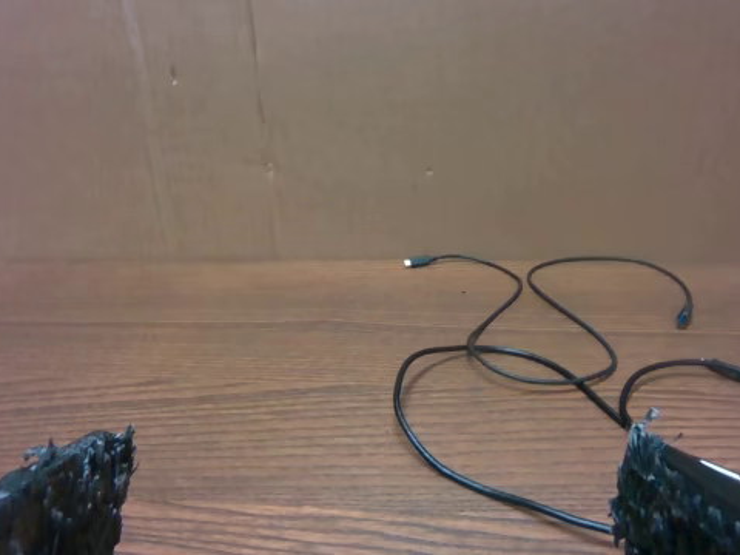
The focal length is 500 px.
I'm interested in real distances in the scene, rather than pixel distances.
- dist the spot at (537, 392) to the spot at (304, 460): 18.7 cm
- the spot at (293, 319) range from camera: 51.3 cm
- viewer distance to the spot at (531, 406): 37.8 cm
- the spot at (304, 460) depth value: 34.0 cm
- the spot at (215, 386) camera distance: 41.7 cm
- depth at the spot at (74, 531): 8.2 cm
